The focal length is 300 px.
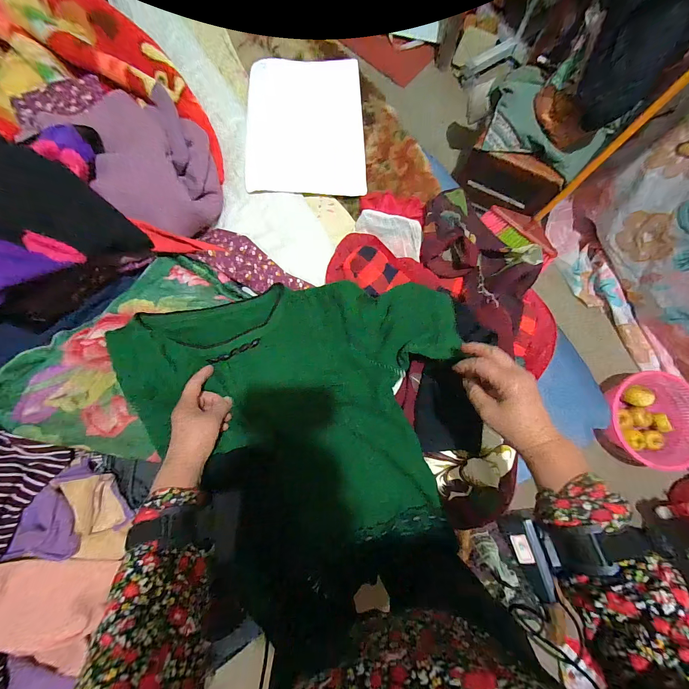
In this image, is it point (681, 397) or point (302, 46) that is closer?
point (302, 46)

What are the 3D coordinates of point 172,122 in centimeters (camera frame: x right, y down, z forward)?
(-29.0, -37.3, 50.8)

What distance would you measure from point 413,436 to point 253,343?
27.3 cm

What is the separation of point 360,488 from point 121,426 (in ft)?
1.11

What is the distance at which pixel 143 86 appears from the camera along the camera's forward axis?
0.53 metres

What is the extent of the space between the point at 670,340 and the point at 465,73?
4.564 ft

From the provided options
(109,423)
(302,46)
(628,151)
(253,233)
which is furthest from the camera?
(628,151)

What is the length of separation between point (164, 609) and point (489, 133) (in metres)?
1.29

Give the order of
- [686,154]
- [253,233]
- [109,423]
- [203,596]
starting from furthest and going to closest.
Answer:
[686,154], [253,233], [109,423], [203,596]

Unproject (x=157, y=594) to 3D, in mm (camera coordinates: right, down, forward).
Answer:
(-158, 211, 256)

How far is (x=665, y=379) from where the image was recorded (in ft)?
3.51

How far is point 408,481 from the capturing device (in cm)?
45.5

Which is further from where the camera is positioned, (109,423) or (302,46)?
(302,46)

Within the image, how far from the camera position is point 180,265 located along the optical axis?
0.48 m

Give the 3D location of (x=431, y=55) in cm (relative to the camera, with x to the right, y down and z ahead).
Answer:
(40.3, -134.3, 140.3)

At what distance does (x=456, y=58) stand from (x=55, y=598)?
2079 millimetres

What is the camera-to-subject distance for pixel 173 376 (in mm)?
401

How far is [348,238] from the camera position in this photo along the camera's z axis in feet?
1.70

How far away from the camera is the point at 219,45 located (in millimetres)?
629

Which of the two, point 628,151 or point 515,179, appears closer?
point 628,151

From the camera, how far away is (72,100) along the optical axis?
52.6 centimetres

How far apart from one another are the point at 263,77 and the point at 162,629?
835 mm

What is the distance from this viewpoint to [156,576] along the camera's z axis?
0.26 metres
